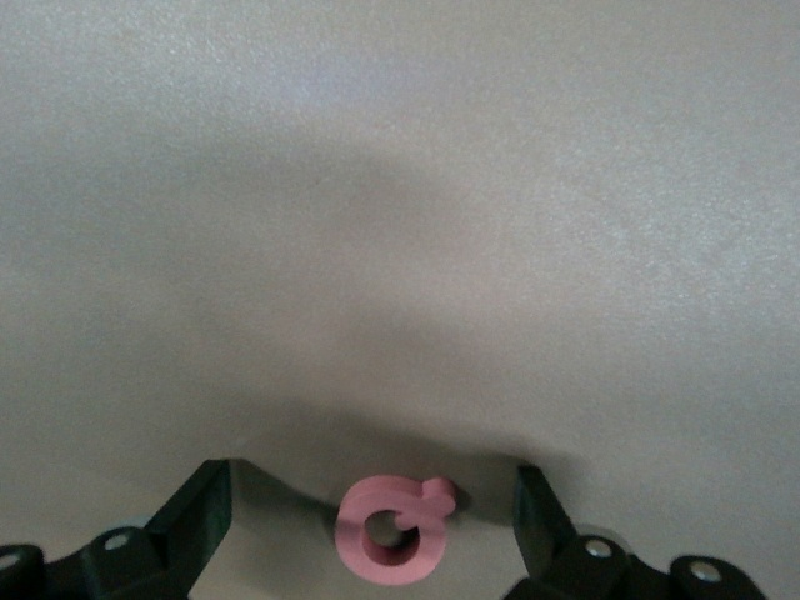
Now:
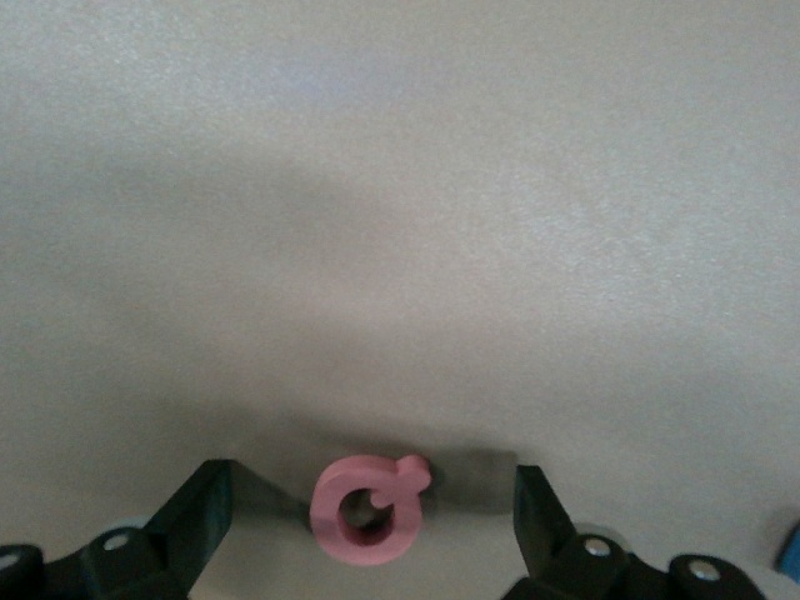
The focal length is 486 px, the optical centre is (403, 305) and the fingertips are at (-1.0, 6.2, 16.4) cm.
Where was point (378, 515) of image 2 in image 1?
[402, 537]
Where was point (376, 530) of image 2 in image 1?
[401, 551]
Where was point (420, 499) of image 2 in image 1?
[445, 521]
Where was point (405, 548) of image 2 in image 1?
[428, 571]
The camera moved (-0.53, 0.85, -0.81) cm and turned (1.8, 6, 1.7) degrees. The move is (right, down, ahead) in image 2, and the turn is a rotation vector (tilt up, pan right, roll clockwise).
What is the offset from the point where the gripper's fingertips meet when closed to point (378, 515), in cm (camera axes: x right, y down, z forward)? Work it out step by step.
In image 1: (402, 537)
Lens distortion: small
Without the rotation = (402, 537) rotated by (-1.8, -6, -1.7) degrees = (358, 558)
Disparity in y = 558 - 515 = 43 px
Pixels from centre = 558 - 305 = 253 px
Depth = (focal length * move down - pixels from centre * move ahead) / disparity = (486 * 0.85 - 253 * (-0.81)) / 43 = (413.1 - (-204.93)) / 43 = 618.03 / 43 = 14.4 cm
Right of the camera = (x - centre x) * depth / focal length = (378 - 403) * 14.4 / 486 = -0.7 cm
Down from the camera = (y - centre y) * depth / focal length = (515 - 305) * 14.4 / 486 = 6.2 cm
From the fingertips = (right, down, depth) - fingertips = (-0.7, 6.2, 14.4) - (-1.0, 6.2, 16.4) = (0.3, 0.0, -2.0) cm
Would the fingertips close on that exact spot? yes
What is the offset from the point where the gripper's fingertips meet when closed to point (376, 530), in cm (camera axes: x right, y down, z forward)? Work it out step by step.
In image 1: (401, 551)
Lens distortion: small
Without the rotation = (401, 551) rotated by (-1.8, -6, -1.7) degrees = (357, 573)
Disparity in y = 573 - 530 = 43 px
Pixels from centre = 573 - 305 = 268 px
Depth = (focal length * move down - pixels from centre * move ahead) / disparity = (486 * 0.85 - 268 * (-0.81)) / 43 = (413.1 - (-217.08)) / 43 = 630.18 / 43 = 14.7 cm
Right of the camera = (x - centre x) * depth / focal length = (376 - 403) * 14.7 / 486 = -0.8 cm
Down from the camera = (y - centre y) * depth / focal length = (530 - 305) * 14.7 / 486 = 6.8 cm
From the fingertips = (right, down, depth) - fingertips = (-0.8, 6.8, 14.7) - (-1.0, 6.2, 16.4) = (0.2, 0.6, -1.7) cm
Would the fingertips close on that exact spot? yes
